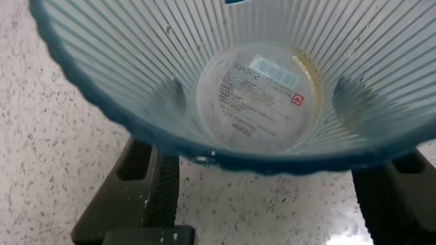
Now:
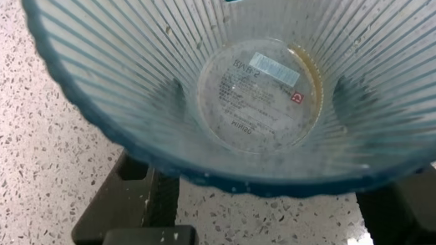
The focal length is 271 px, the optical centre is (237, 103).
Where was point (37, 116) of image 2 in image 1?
[43, 126]
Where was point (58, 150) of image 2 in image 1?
[63, 157]
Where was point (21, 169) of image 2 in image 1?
[25, 174]
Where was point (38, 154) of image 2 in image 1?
[42, 160]
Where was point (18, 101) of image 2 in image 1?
[25, 112]
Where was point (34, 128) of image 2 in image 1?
[40, 137]
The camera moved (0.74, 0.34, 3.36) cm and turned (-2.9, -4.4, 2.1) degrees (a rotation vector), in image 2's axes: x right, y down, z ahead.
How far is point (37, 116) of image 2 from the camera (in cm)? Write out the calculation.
Match in image 1: (43, 126)
Lens distortion: small
With the camera's turn undone = (43, 126) rotated by (2.9, 4.4, -2.1) degrees = (74, 118)
Disparity in x = 74 - 37 = 37 px
Pixels from centre = 74 - 237 = -163 px
Depth = (focal length * move right - pixels from centre * move ahead) / disparity = (271 * 0.74 - (-163) * 3.36) / 37 = (200.54 - (-547.68)) / 37 = 748.22 / 37 = 20.2 cm
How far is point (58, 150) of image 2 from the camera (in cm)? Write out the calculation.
Match in image 1: (63, 157)
Lens distortion: small
With the camera's turn undone = (63, 157) rotated by (2.9, 4.4, -2.1) degrees = (94, 146)
Disparity in x = 94 - 58 = 36 px
Pixels from centre = 94 - 237 = -143 px
Depth = (focal length * move right - pixels from centre * move ahead) / disparity = (271 * 0.74 - (-143) * 3.36) / 36 = (200.54 - (-480.48)) / 36 = 681.02 / 36 = 18.9 cm
